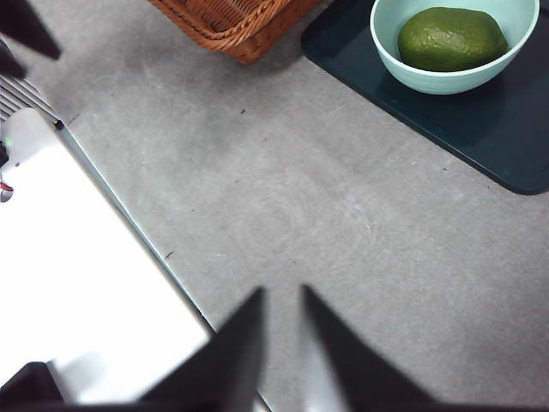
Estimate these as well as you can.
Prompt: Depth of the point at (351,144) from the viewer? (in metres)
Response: approx. 0.346 metres

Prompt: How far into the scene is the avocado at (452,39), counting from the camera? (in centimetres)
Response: approx. 29.4 centimetres

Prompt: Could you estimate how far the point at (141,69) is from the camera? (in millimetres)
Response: approx. 452 millimetres

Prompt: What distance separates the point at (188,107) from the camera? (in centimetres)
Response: approx. 41.1 centimetres

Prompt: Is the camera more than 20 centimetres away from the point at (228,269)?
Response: yep

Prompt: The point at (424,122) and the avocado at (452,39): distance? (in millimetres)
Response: approx. 67 millimetres

